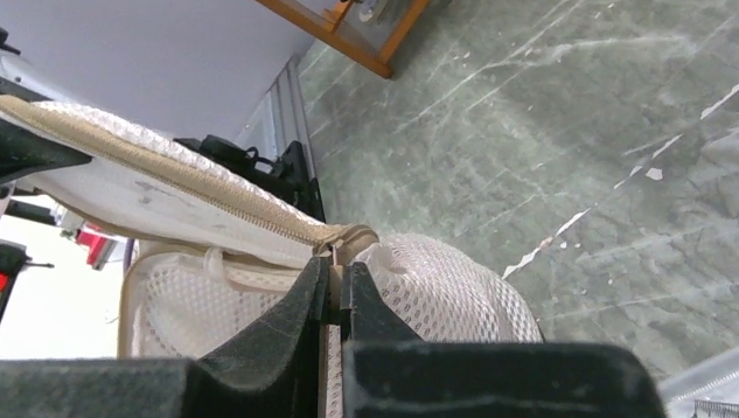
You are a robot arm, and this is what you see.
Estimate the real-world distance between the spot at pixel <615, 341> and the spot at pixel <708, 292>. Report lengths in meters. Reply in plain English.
Estimated: 0.047 m.
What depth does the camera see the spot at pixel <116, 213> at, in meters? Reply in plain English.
Estimated at 0.193 m.
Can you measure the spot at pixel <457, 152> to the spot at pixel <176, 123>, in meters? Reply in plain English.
Best guess: 0.557 m.
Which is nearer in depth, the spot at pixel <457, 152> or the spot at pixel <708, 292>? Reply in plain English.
The spot at pixel <708, 292>, it seems.
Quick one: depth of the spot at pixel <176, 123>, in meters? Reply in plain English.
That's 0.795 m.
